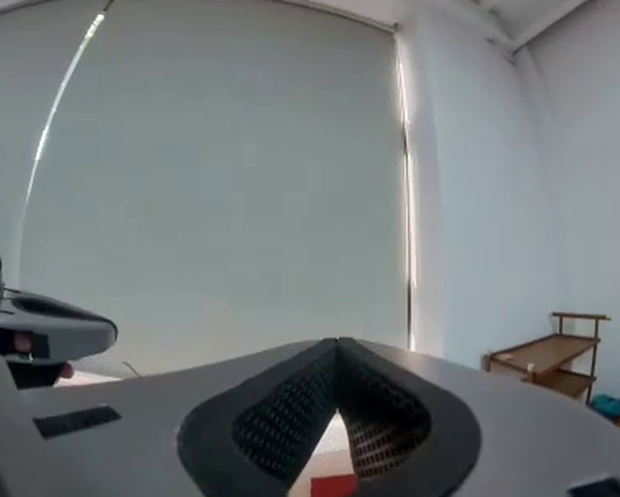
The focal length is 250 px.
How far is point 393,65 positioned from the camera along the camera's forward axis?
113.3cm

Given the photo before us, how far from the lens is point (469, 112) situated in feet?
3.197

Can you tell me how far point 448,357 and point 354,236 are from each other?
647mm

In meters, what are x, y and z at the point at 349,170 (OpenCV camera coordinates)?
(0.173, -0.348, 1.051)

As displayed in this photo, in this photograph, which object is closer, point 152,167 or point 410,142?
point 152,167

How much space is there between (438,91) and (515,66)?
1067 mm

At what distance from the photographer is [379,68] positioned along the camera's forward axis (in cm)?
111.1

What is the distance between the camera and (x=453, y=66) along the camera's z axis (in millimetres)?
974

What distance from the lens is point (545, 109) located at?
1.047 meters

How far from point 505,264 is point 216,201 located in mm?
1327

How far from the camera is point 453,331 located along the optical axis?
2.939 feet

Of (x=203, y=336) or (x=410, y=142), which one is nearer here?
(x=203, y=336)

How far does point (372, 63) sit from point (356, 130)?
47.8 cm

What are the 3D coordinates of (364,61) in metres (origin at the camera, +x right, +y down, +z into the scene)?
(0.276, -1.015, 1.094)

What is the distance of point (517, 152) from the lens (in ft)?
3.418

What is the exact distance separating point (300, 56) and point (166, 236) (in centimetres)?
103.5

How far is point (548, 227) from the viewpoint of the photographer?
1072mm

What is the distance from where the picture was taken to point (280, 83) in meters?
0.997

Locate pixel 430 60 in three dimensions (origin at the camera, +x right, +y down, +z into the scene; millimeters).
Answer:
(595, -953, 942)

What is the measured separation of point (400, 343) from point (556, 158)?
1.509 m
